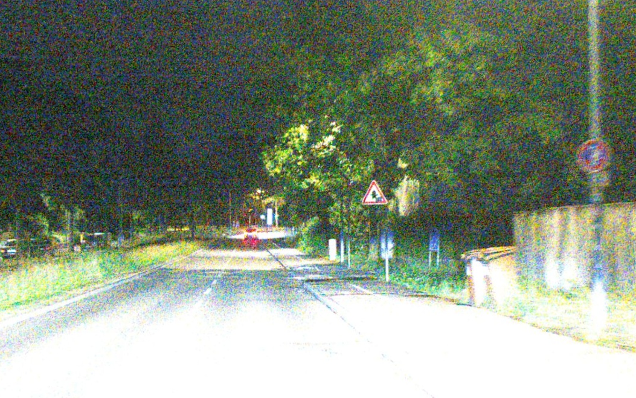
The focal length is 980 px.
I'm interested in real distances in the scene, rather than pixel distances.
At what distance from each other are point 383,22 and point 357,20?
3.71 ft

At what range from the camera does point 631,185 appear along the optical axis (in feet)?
80.8

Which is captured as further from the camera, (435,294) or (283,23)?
(283,23)

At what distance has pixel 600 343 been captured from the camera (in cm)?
1268

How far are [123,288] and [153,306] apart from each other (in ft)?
27.9

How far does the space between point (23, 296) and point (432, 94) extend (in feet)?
33.6

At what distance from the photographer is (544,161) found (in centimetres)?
2462

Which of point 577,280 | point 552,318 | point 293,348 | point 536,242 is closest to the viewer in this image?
point 293,348

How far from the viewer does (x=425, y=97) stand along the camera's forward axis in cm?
2376

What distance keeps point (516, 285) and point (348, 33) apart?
36.4 ft

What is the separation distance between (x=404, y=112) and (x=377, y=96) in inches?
41.8

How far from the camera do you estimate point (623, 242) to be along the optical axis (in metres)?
15.3

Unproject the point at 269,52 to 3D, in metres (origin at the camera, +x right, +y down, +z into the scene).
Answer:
(-2.31, -6.59, 46.60)

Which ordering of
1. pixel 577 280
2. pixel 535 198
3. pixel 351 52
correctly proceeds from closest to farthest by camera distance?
1. pixel 577 280
2. pixel 351 52
3. pixel 535 198

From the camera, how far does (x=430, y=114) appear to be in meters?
23.8

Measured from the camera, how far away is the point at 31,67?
64.5 metres

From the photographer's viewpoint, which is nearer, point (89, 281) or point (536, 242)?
point (536, 242)

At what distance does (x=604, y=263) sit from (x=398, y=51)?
15.9 meters

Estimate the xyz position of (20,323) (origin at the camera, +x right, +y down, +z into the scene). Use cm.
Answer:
(-539, 215, 1734)

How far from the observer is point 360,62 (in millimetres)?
29980

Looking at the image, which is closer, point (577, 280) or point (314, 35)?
point (577, 280)

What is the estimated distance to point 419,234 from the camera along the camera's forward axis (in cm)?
4490

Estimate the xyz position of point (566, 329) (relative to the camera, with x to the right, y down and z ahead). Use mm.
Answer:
(3680, 1844, 14627)
